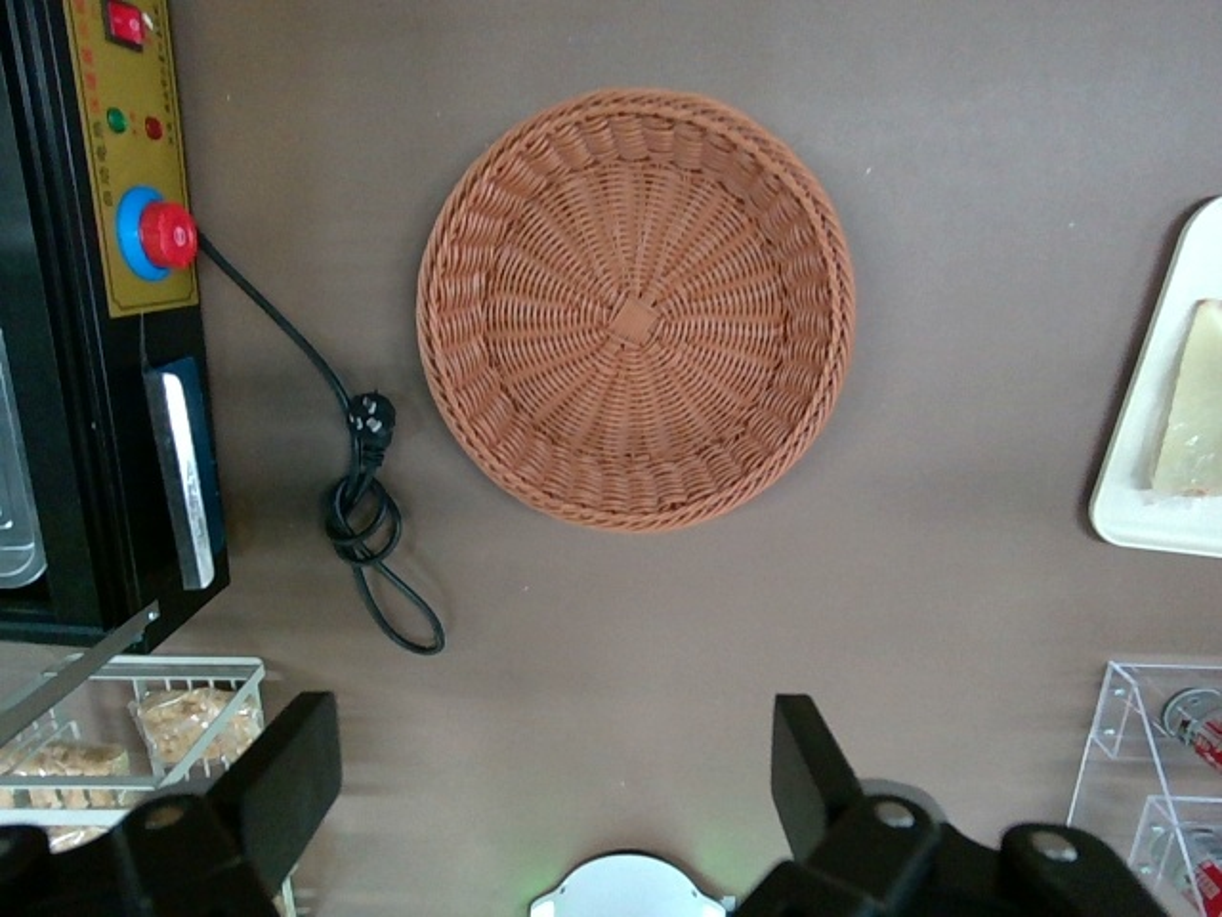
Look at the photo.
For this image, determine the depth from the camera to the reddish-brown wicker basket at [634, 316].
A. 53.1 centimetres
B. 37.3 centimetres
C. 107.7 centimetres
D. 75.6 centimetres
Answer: A.
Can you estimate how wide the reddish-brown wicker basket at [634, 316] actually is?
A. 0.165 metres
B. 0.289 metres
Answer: B.
